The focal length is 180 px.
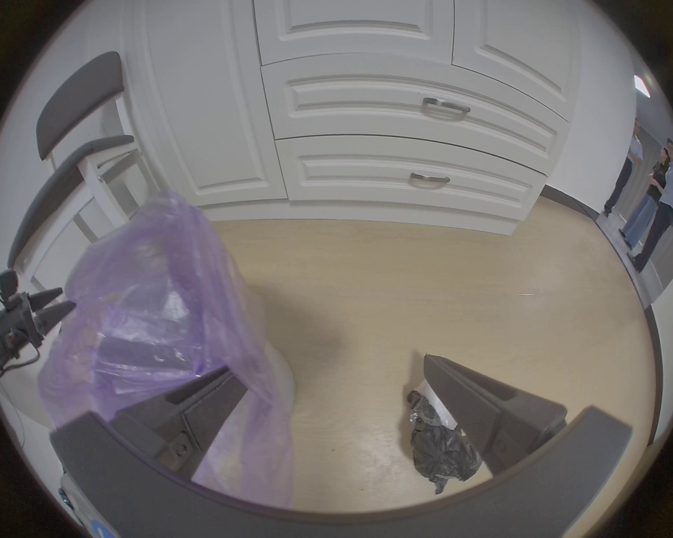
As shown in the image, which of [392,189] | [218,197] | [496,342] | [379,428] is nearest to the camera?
[379,428]

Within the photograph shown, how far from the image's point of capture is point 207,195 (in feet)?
1.718

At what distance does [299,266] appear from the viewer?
18.48 inches

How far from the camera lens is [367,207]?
530mm

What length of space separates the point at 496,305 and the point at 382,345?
31.7cm

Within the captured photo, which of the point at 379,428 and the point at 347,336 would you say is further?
the point at 347,336

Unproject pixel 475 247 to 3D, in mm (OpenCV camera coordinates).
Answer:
(434, -69, 481)

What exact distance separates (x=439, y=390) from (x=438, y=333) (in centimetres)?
31.7

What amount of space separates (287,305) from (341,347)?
152 millimetres

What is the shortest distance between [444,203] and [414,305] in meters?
0.319

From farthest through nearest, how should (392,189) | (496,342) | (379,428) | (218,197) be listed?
(218,197), (392,189), (496,342), (379,428)

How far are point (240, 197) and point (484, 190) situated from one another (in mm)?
743

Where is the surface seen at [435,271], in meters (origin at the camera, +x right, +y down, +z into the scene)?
(0.257, 0.004, 0.435)

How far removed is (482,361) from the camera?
28.6 cm

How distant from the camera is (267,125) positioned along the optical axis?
35.4 centimetres

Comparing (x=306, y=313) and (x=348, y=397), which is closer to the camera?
(x=348, y=397)

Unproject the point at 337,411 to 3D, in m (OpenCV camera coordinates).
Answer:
(0.001, 0.243, 0.262)

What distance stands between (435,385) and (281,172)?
1.786ft

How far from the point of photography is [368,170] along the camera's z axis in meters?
0.429

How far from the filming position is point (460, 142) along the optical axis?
325 mm

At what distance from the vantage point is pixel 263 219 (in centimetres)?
61.1

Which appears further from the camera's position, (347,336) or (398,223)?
(398,223)

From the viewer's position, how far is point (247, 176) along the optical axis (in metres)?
0.471
